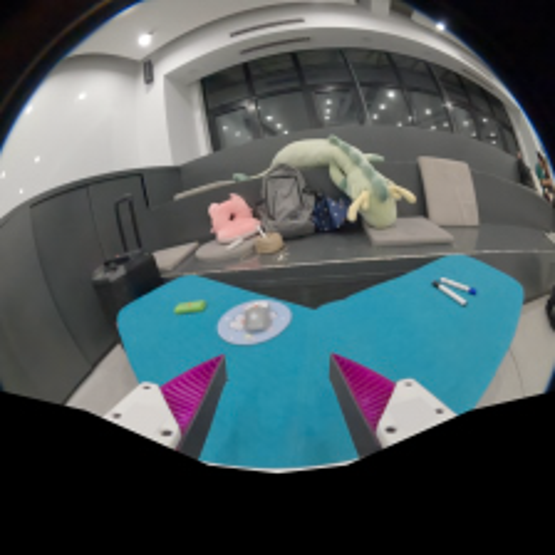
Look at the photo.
Q: distance between the surface at (251, 152) and the surface at (291, 283) in inches? Round it. Number only.
58
Between the surface at (427, 182) and the surface at (305, 372), which is further from where the shot was taken?
surface at (427, 182)
What distance separates the surface at (286, 162) from the camera in inches? Round it. Number only.
54
what is distance between the surface at (286, 162) and the surface at (298, 328)
Answer in inches. Round it. Number only.
50
How far from the camera would you say the surface at (291, 283) is in inches? Round it. Number only.
37
Need depth of the surface at (251, 152) from the camera. Answer in inches. Round it. Number only.
70
Going by depth from the camera, is the surface at (125, 157) the nearer one relative to the surface at (298, 328)?
no
Between the surface at (305, 372) and the surface at (427, 182), what's the distance in inches? Round it. Number only.
53
